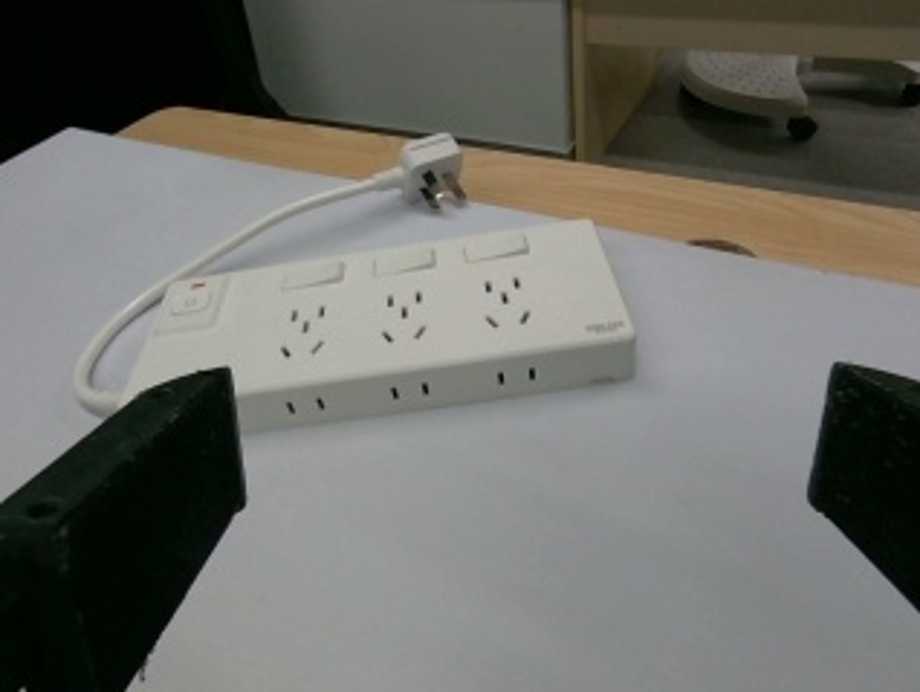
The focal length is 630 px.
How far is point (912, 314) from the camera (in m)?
0.265
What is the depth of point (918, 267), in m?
0.317
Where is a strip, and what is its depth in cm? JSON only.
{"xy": [400, 340], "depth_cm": 25.9}
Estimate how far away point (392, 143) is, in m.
0.493
